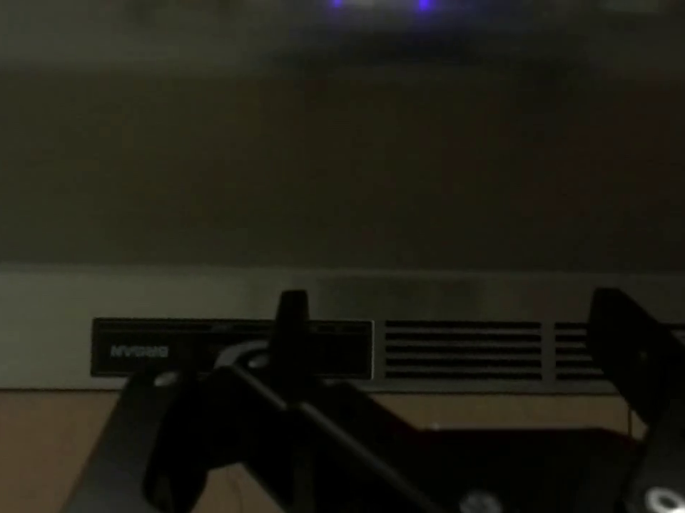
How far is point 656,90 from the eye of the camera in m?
0.159

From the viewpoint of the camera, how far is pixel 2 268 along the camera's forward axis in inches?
10.83

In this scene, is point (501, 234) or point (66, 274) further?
point (66, 274)

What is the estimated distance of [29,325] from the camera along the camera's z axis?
0.897ft

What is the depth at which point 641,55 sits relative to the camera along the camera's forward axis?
150 millimetres

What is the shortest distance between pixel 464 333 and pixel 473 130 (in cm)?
12.7

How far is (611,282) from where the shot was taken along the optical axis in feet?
0.891

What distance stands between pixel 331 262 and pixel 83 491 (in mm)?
196

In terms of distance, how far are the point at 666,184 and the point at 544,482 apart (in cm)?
16.5

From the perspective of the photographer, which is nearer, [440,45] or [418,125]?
[440,45]

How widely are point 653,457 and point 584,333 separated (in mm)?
211

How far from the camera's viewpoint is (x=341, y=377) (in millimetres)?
271

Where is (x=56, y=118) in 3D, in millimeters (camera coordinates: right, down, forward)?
(-95, -46, 176)

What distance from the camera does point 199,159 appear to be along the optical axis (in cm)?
19.5

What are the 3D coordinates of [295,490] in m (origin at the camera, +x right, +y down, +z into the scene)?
(-0.009, 0.045, 0.100)

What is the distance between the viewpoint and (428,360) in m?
0.271

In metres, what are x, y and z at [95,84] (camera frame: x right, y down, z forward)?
(-0.075, -0.053, 0.162)

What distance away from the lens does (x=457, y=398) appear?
27.2cm

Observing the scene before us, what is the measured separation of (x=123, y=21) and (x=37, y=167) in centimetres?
8.6

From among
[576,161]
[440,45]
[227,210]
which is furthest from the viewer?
[227,210]

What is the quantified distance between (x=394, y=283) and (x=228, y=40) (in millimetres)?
158

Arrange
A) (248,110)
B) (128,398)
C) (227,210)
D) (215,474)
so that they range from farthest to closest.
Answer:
1. (215,474)
2. (227,210)
3. (248,110)
4. (128,398)
